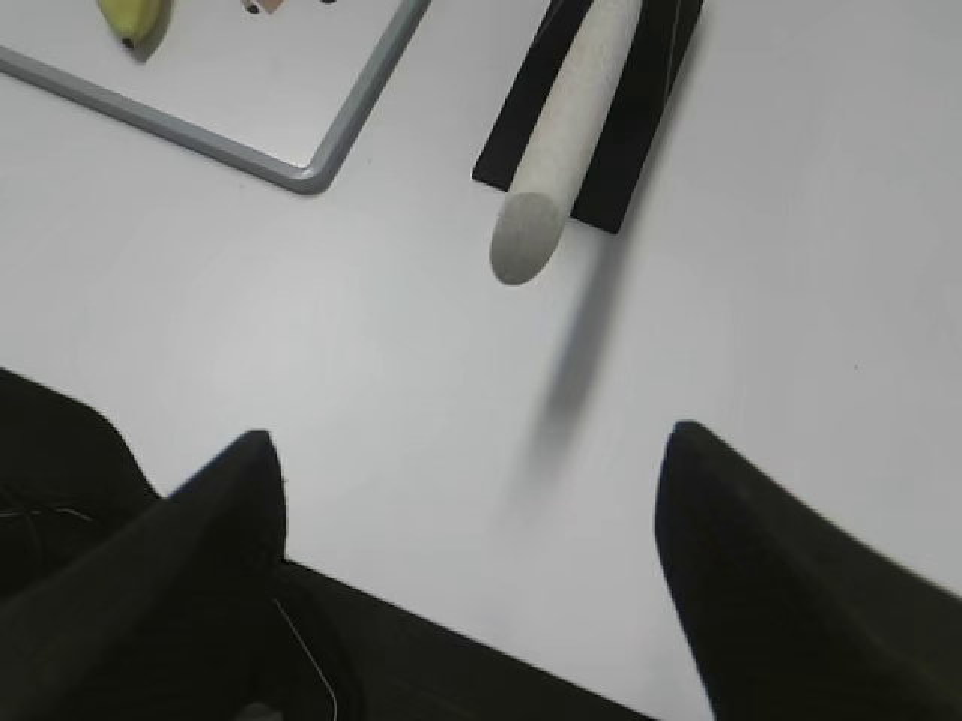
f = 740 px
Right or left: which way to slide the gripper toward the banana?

left

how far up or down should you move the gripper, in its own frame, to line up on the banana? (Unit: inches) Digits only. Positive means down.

-2.4

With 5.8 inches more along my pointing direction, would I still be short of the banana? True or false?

true

